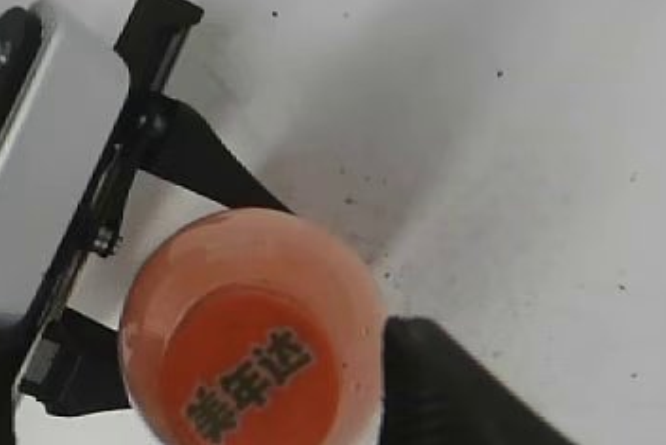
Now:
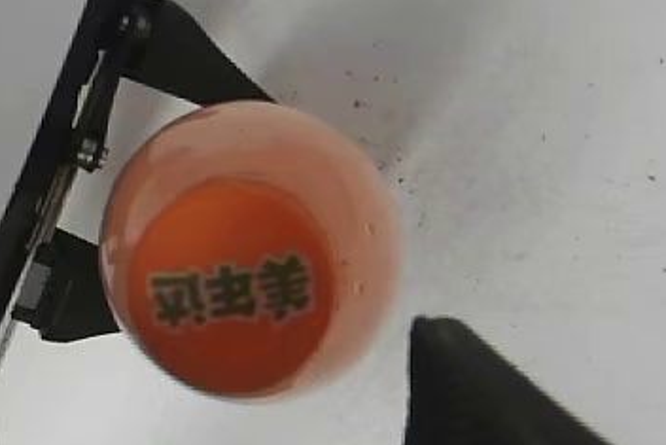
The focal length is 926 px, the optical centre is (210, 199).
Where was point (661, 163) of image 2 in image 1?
[630, 272]
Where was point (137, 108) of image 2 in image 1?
[145, 195]
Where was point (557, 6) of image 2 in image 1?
[537, 121]
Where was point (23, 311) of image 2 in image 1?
[30, 385]
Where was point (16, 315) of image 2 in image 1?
[23, 388]
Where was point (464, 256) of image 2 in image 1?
hidden
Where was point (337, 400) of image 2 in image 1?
out of view
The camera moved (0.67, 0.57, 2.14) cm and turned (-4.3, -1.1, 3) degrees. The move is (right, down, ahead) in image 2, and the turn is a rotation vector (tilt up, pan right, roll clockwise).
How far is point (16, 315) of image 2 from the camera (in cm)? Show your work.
In image 1: (23, 388)
Lens distortion: small
With the camera's turn undone = (23, 388) rotated by (4.3, 1.1, -3) degrees = (52, 325)
Disparity in x = 52 - 16 = 36 px
Pixels from centre = 52 - 210 = -158 px
Depth = (focal length · move right - pixels from centre · move ahead) / disparity = (926 · 0.67 - (-158) · 2.14) / 36 = (620.42 - (-338.12)) / 36 = 958.54 / 36 = 26.6 cm
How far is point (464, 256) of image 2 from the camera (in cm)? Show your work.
In image 1: hidden, so can't triangulate
Estimated depth ≈ 36.0 cm
